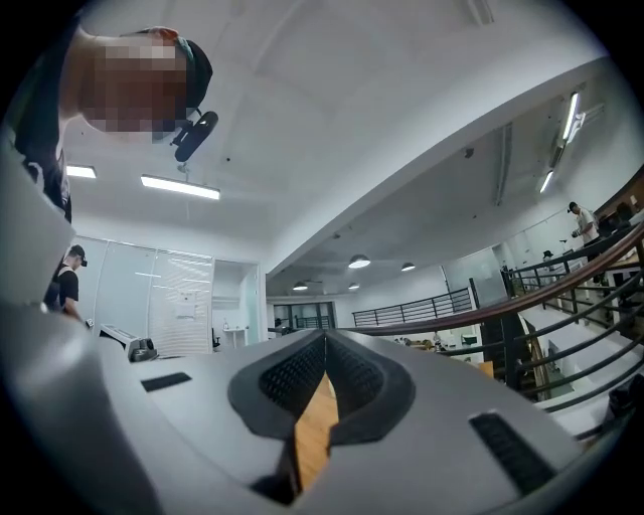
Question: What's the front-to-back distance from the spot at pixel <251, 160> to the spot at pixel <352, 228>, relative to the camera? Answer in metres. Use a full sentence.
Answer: The camera's distance to the spot at pixel <352, 228> is greater than its distance to the spot at pixel <251, 160> by 1.54 m.

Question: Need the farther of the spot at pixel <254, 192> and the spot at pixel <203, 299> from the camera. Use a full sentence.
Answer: When the spot at pixel <254, 192> and the spot at pixel <203, 299> are compared by camera distance, the farther is the spot at pixel <254, 192>.

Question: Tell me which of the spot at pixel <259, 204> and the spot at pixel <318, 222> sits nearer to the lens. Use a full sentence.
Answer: For the spot at pixel <259, 204> versus the spot at pixel <318, 222>, closer to the camera is the spot at pixel <318, 222>.

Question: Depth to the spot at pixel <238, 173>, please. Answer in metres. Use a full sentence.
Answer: The spot at pixel <238, 173> has a depth from the camera of 2.39 m.

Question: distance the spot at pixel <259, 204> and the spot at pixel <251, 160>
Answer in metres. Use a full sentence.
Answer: The direct distance between the spot at pixel <259, 204> and the spot at pixel <251, 160> works out to 1.07 m.

